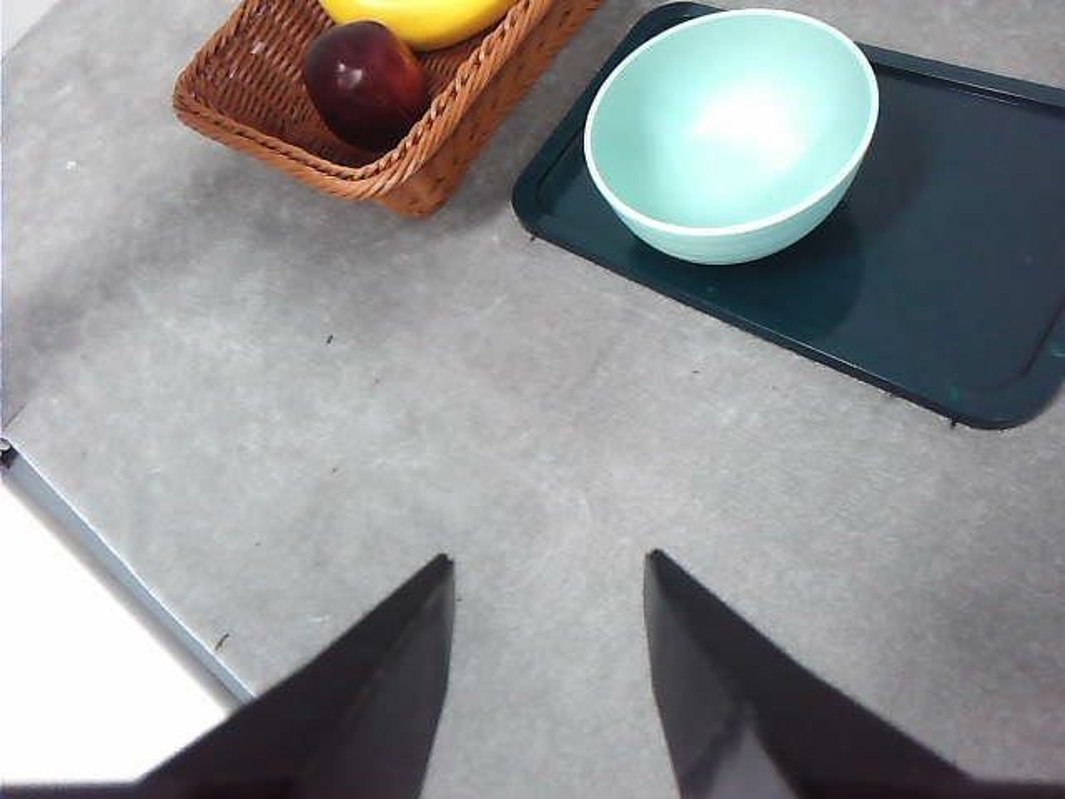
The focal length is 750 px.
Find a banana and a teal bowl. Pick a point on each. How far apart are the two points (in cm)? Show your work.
Banana: pixel (426, 25), depth ≈ 43.1 cm
Teal bowl: pixel (729, 129), depth ≈ 36.8 cm
Difference in the image plane ≈ 17.7 cm
Depth difference = 43.1 - 36.8 = 6.3 cm
Distance = √(difference in the image plane² + depth difference²) = √(17.7² + 6.3²) = 18.8 cm
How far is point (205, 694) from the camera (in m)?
0.338
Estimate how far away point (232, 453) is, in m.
0.390
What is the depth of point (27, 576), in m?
0.394
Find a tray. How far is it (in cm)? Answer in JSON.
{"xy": [926, 290], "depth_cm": 31.8}
